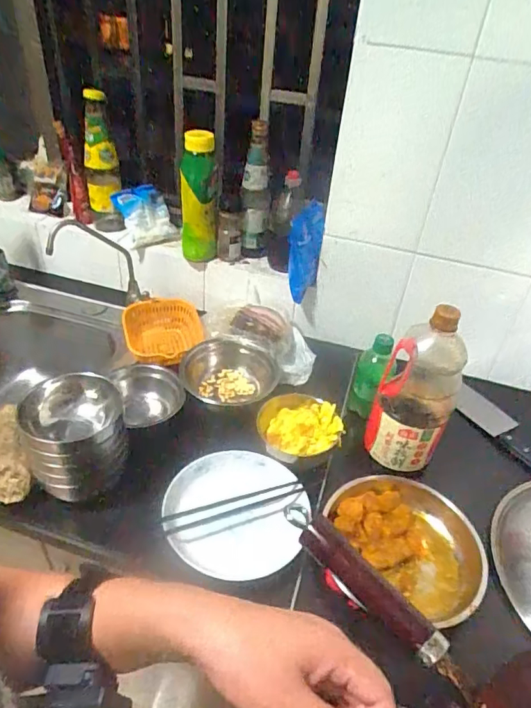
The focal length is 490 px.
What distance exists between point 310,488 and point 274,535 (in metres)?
0.082

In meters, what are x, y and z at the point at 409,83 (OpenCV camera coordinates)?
(0.213, -0.400, 0.729)

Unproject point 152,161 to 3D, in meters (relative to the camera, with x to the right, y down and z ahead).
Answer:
(-0.219, -0.375, 0.958)

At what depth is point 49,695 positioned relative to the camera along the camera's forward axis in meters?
0.301

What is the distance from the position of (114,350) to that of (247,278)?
316 mm

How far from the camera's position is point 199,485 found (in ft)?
2.363

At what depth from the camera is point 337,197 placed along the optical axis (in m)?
0.866

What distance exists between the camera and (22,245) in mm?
1150

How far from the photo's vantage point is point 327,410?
31.10 inches

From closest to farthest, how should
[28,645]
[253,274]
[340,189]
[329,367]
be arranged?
[28,645] < [340,189] < [253,274] < [329,367]

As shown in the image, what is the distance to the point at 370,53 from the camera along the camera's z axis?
64.7 cm

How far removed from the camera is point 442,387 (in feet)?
2.217

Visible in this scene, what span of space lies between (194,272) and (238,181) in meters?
0.208

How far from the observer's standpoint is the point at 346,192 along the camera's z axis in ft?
2.800

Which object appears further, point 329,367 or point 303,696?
point 329,367

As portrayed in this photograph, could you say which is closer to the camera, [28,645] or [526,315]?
[28,645]

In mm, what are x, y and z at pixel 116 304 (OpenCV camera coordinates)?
(-320, -107, 1057)

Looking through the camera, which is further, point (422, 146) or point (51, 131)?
point (51, 131)

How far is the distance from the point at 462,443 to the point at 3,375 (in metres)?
1.017

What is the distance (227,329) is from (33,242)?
1.804 feet

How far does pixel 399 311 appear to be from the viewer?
0.984 metres

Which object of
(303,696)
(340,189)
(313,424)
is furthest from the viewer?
(340,189)

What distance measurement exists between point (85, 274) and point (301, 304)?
20.98 inches
